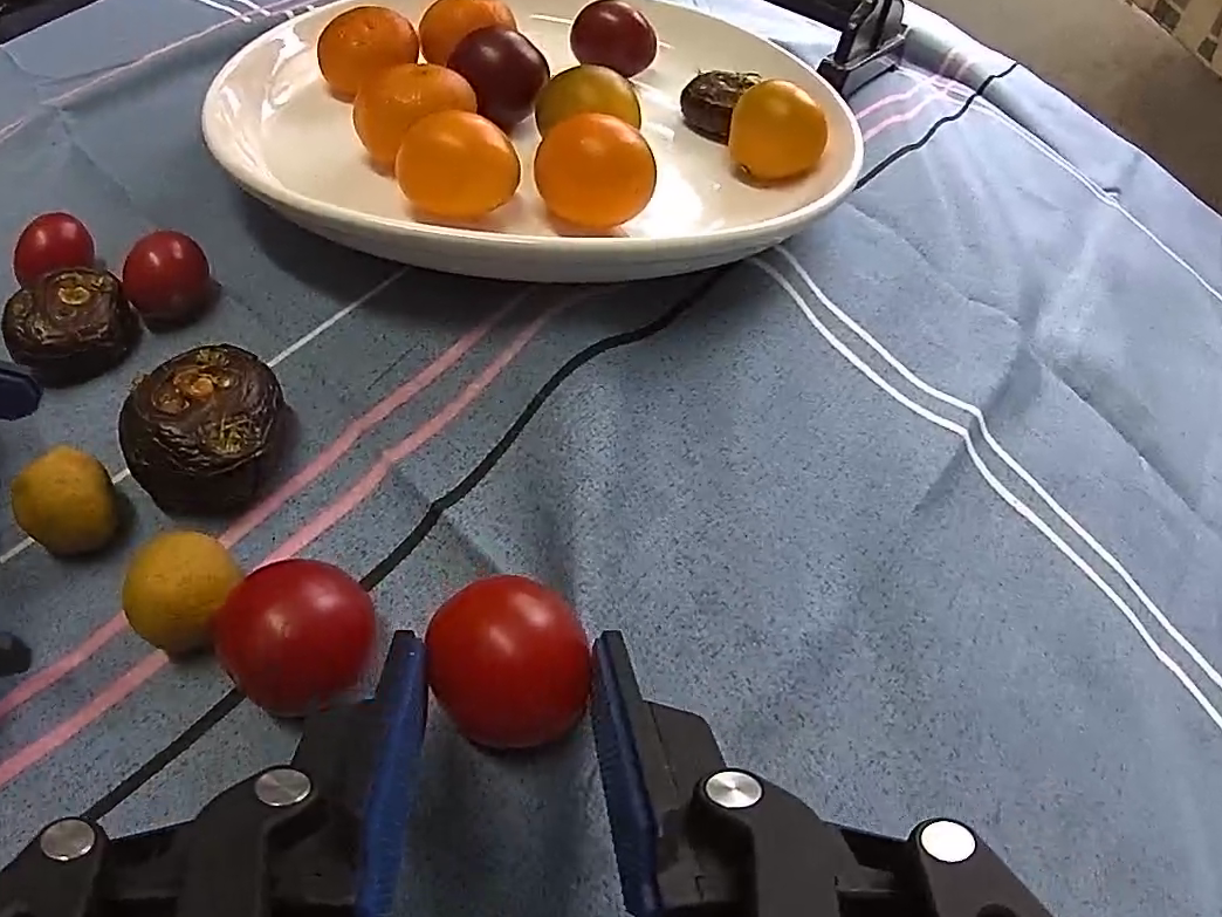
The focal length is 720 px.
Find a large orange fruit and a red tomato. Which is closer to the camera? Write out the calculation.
Large orange fruit: at (398, 93), depth ≈ 22.0 cm
Red tomato: at (508, 654), depth ≈ 11.7 cm
Comparison: 11.7 < 22.0
Closer: red tomato
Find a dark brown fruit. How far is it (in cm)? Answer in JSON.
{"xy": [67, 326], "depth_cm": 17.8}
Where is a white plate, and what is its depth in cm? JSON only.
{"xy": [274, 124], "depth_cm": 25.6}
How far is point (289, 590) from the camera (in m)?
0.130
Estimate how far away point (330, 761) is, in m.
0.088
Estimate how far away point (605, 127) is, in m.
0.200
